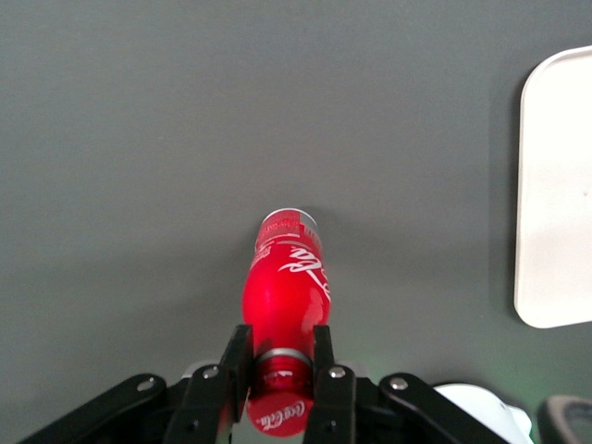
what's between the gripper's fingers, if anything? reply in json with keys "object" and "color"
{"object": "coke bottle", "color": "red"}
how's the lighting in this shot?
a bit dim, with soft shadows
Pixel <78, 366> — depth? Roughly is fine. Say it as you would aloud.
Three hundred forty-one millimetres
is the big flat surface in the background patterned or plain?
it's plain grey with no pattern on it.
